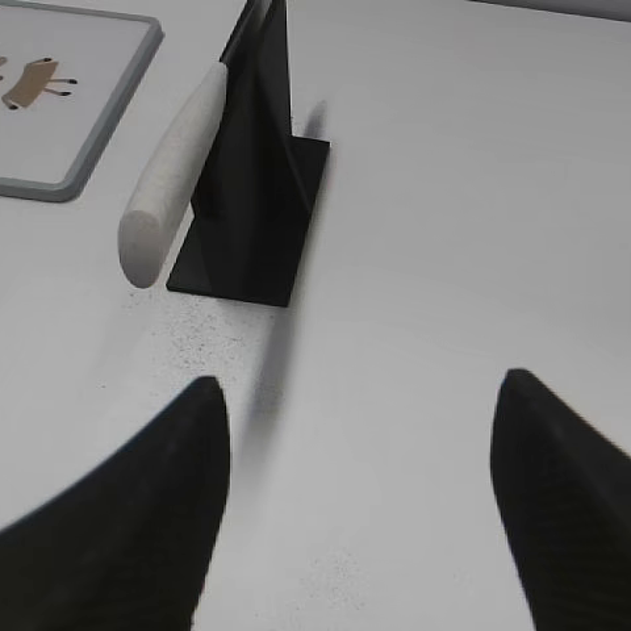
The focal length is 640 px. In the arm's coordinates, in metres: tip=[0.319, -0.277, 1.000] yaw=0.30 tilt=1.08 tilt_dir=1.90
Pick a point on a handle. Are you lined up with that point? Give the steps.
Handle: at (157, 204)
Going straight down, the gripper lands: below the image
Error right in the image: about -0.083 m
Error up in the image: about 0.131 m
Image right, in the arm's axes = (cos(yaw), sin(yaw)) = (cos(0.30), sin(0.30)) = (0.955, 0.296)
Image up, in the arm's axes = (-sin(yaw), cos(yaw)) = (-0.296, 0.955)
Move = error right * image right + error up * image up = -0.083 * (0.955, 0.296) + 0.131 * (-0.296, 0.955) = (-0.118, 0.101) m
Goal = tip + move = (0.319, -0.277) + (-0.118, 0.101) = (0.201, -0.176) m
Distance to move = sqrt((-0.118)^2 + 0.101^2) = 0.155 m
Lined up (within 0.02 m)? 0.155 >= 0.02, so no
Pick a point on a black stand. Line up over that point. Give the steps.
Black stand: at (257, 189)
Going straight down, the gripper lands: below the image
Error right in the image: about -0.069 m
Error up in the image: about 0.242 m
Image right, in the arm's axes = (cos(yaw), sin(yaw)) = (cos(0.30), sin(0.30)) = (0.955, 0.296)
Image up, in the arm's axes = (-sin(yaw), cos(yaw)) = (-0.296, 0.955)
Move = error right * image right + error up * image up = -0.069 * (0.955, 0.296) + 0.242 * (-0.296, 0.955) = (-0.138, 0.211) m
Goal = tip + move = (0.319, -0.277) + (-0.138, 0.211) = (0.181, -0.066) m
Distance to move = sqrt((-0.138)^2 + 0.211^2) = 0.252 m
Lined up already (within 0.02 m)? 0.252 >= 0.02, so no
